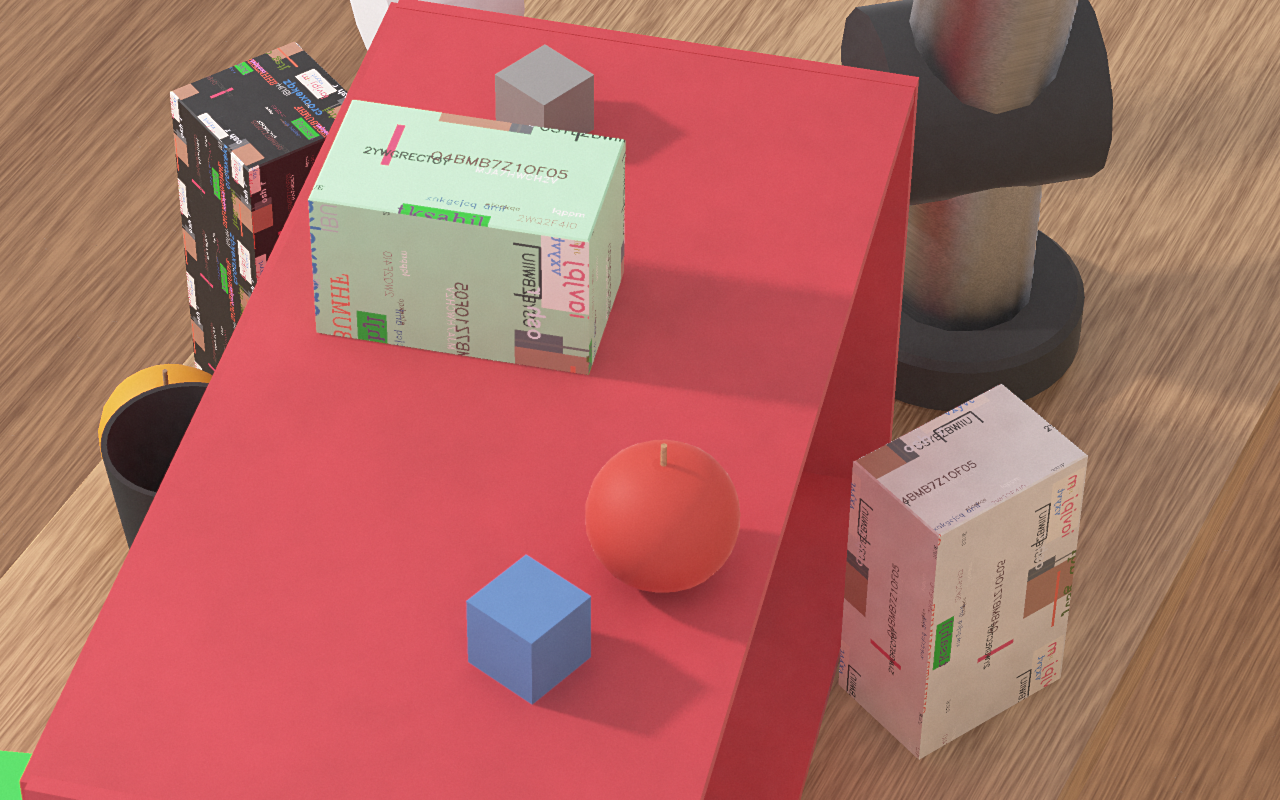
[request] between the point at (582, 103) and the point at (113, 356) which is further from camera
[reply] The point at (113, 356)
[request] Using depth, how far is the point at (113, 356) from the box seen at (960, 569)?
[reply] 158cm
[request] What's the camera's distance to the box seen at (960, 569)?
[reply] 175cm
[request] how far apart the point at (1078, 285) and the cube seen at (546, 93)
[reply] 42cm
